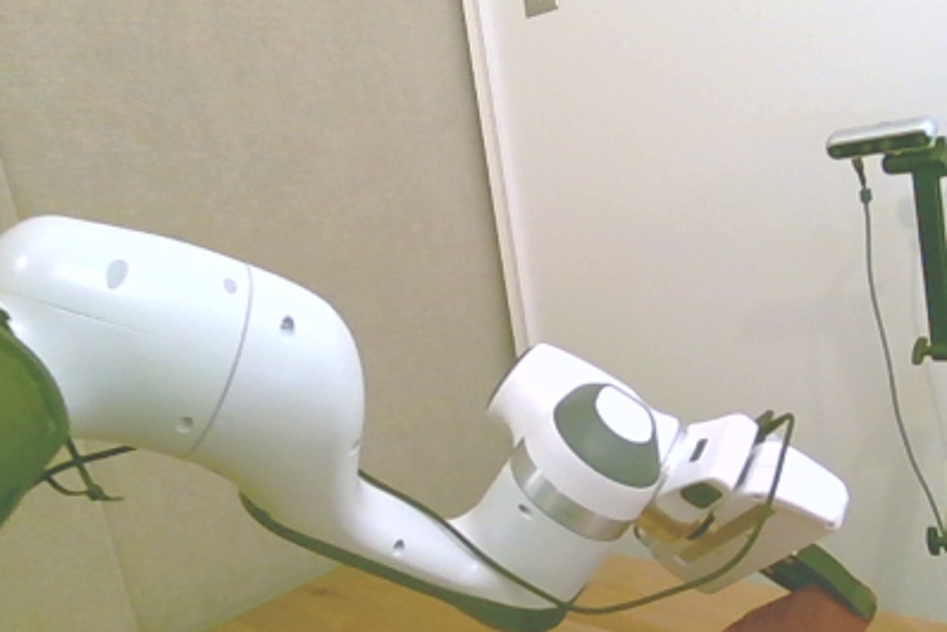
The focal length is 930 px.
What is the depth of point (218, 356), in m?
0.467
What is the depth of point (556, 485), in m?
0.594
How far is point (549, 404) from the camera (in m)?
0.631
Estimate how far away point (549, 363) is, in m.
0.676
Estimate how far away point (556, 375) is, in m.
0.668
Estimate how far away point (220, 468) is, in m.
0.494
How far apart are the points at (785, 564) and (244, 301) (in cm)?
45.9
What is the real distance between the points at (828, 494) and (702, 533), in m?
0.106
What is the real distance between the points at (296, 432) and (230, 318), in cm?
6.7
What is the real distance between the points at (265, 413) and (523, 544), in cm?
20.5
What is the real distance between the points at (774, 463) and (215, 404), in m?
0.374
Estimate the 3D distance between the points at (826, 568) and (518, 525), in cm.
26.5
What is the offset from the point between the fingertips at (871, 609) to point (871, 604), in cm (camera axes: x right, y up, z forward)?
-0.3, 0.6, -0.9
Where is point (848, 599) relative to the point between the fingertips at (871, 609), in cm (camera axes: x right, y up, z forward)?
-2.4, 1.1, -1.7
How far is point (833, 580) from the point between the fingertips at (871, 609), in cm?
5.1
